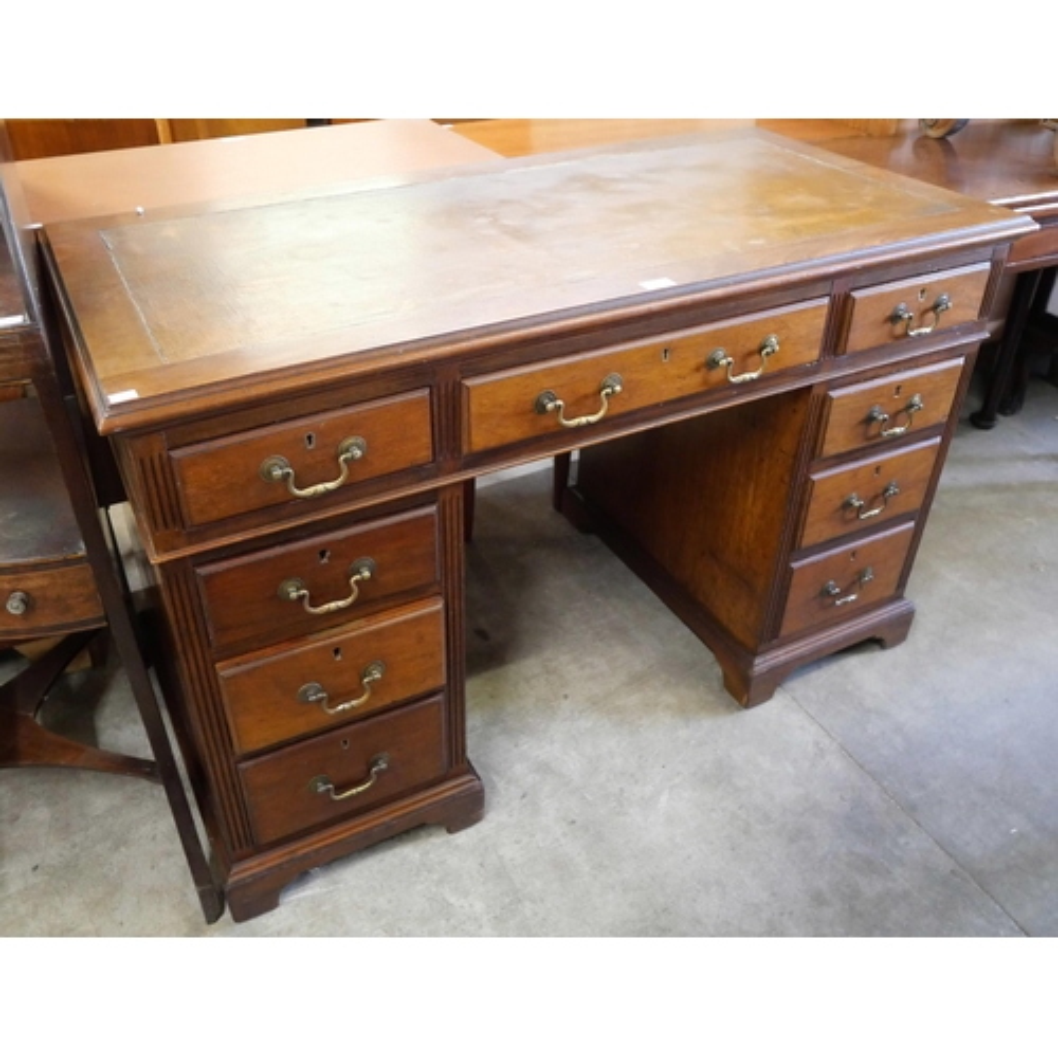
the brass hardware at <314, 489> depth ... 1.57 m
longest side of the desk top at <470, 265> ... 1.11 m
true-size winner the brass hardware at <314, 489> vs the drawer at <637, 375> ... the drawer
the drawer at <637, 375> depth ... 1.71 m
camera depth of the desk top at <470, 265> ... 1.72 m
